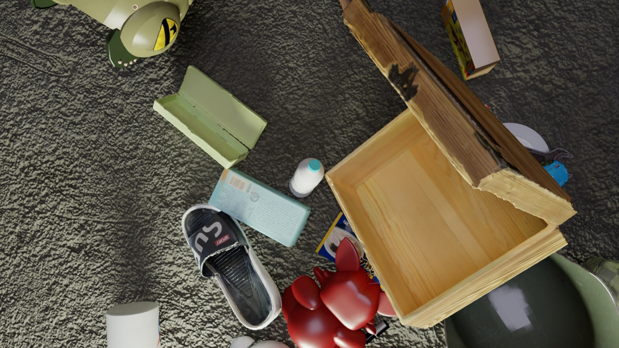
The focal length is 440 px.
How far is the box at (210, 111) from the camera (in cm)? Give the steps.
Opposite edges: (169, 95), (246, 157)
Physical span ≈ 17.9 cm
Span in pixels = √((246 - 169)² + (157 - 95)²) = 99 px
Depth = focal length × physical span / span in pixels = 440 × 17.9 / 99 = 79.6 cm
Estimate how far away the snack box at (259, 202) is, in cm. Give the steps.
Opposite edges: (216, 184), (303, 229)
Physical span ≈ 17.7 cm
Span in pixels = √((303 - 216)² + (229 - 184)²) = 98 px
Depth = focal length × physical span / span in pixels = 440 × 17.7 / 98 = 79.5 cm
